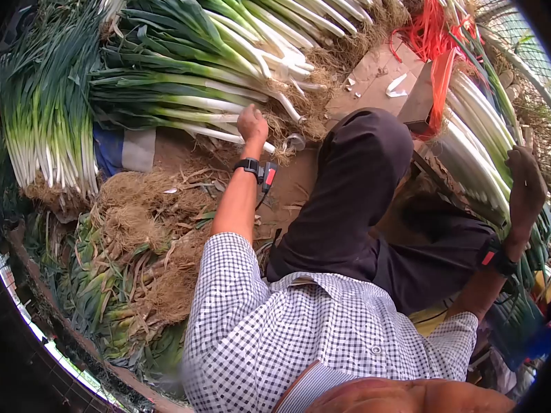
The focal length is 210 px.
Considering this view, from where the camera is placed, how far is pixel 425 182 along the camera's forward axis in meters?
0.650

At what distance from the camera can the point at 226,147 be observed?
2.408ft

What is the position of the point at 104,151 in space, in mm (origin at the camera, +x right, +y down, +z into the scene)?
(-893, -293, 812)

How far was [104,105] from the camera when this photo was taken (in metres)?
0.674

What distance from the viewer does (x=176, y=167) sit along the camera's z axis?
0.785 metres

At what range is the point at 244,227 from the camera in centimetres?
39.6

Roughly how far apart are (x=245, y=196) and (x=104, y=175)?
99.0 centimetres

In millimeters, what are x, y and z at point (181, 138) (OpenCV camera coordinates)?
(-360, -266, 729)

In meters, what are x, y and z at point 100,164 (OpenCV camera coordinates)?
(-0.958, -0.234, 0.850)

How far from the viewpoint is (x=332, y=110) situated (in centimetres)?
64.9

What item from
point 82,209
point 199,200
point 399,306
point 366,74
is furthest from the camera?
point 82,209

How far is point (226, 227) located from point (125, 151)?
32.13 inches

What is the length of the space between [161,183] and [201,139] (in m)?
0.245

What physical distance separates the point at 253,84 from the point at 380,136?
435mm

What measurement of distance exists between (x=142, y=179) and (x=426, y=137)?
3.026ft

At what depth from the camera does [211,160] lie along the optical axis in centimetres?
77.1

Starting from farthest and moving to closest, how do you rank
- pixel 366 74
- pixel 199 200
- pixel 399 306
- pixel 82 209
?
pixel 82 209
pixel 199 200
pixel 366 74
pixel 399 306

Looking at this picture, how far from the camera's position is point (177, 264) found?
26.44 inches

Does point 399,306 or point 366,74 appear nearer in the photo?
point 399,306

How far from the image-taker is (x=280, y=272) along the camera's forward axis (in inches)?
17.49

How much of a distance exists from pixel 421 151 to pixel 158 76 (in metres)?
1.014

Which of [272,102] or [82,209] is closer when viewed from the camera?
[272,102]
